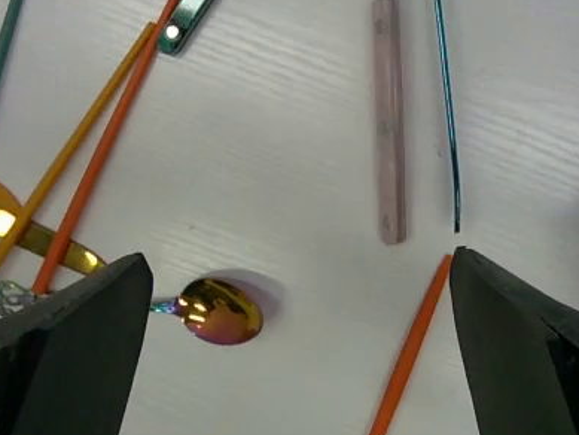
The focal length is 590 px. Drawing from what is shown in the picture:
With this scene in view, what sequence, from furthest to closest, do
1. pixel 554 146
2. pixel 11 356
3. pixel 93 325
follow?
pixel 554 146
pixel 93 325
pixel 11 356

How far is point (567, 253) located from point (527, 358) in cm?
20.5

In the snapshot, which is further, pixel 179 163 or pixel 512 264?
pixel 179 163

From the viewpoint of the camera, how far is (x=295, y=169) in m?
0.29

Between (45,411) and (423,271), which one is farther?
(423,271)

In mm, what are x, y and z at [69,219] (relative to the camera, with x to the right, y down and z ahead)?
(-116, 1, 316)

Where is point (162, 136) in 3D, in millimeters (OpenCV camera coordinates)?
(-65, -42, 305)

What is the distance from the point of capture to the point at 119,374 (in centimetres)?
12.9

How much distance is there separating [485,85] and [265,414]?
7.97 inches

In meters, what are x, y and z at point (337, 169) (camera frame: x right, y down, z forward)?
(0.024, -0.024, 0.290)

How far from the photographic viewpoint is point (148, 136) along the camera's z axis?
12.05 inches

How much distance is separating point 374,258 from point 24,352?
22.0 cm

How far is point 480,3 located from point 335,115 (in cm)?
8.5

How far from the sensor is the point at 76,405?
4.21 inches

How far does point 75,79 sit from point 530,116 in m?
0.23

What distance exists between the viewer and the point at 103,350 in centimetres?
11.9

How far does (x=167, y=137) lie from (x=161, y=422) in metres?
0.15

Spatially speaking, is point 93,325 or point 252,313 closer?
point 93,325

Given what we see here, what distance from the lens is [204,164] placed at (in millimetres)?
303

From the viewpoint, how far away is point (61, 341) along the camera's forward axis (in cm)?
10.0

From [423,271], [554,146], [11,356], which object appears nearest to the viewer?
[11,356]

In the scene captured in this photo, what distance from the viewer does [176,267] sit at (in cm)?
31.4

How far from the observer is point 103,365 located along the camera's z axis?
119 mm
